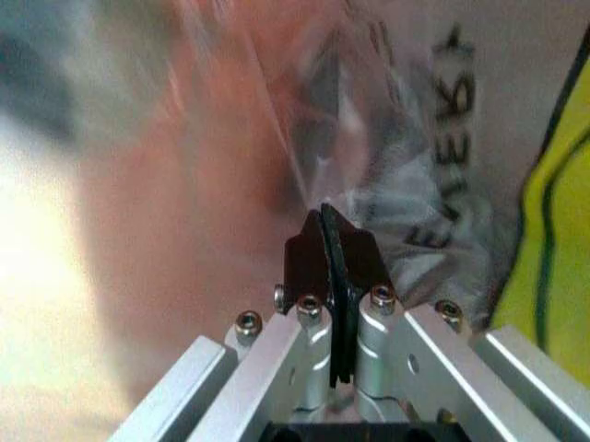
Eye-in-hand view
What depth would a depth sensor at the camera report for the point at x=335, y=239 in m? Looking through the camera, the point at x=335, y=239 is about 0.112 m away.
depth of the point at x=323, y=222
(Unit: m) The z-distance from the camera to the point at x=323, y=222 is 0.123 m.
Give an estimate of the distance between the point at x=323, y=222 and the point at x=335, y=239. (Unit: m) The distance from the point at x=323, y=222 to the point at x=335, y=239 is 0.012 m.
